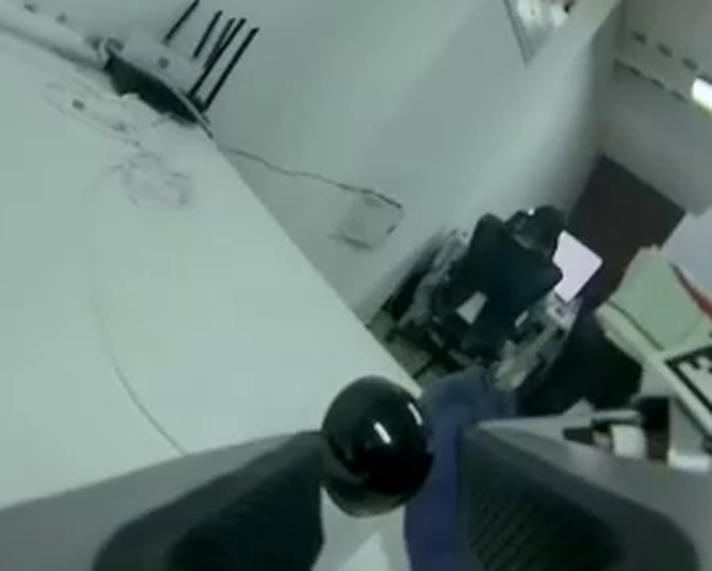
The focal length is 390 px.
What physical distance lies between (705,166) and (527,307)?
8.822 feet

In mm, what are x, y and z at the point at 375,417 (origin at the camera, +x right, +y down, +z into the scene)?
(8, 54, 159)

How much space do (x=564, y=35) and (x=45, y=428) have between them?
6.525ft

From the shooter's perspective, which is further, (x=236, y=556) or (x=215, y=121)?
(x=215, y=121)

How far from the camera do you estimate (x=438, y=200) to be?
1.73 m

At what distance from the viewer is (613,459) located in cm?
8.1

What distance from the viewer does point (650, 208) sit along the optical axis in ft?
11.47

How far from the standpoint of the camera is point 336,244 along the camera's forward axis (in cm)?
143.0

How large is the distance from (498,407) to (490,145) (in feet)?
5.62

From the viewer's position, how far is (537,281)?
5.800 feet

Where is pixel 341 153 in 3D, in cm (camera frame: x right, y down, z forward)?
(-4.7, -41.4, 118.7)

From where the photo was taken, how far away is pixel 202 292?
340 millimetres

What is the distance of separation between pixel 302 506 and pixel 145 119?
64.7 cm

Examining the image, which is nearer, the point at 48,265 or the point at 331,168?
the point at 48,265

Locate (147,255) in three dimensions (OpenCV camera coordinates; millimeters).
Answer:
(-183, -24, 326)

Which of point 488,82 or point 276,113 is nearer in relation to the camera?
point 276,113

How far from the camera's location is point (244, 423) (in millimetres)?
256

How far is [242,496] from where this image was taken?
0.269 ft

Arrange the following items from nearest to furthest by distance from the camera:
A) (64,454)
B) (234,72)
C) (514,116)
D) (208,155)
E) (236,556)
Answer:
1. (236,556)
2. (64,454)
3. (208,155)
4. (234,72)
5. (514,116)

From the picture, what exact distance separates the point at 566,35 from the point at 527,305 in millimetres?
1288

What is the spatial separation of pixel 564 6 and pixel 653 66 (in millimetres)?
1990

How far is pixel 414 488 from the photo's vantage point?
0.16 m

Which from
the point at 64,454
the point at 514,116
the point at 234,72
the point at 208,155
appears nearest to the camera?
the point at 64,454
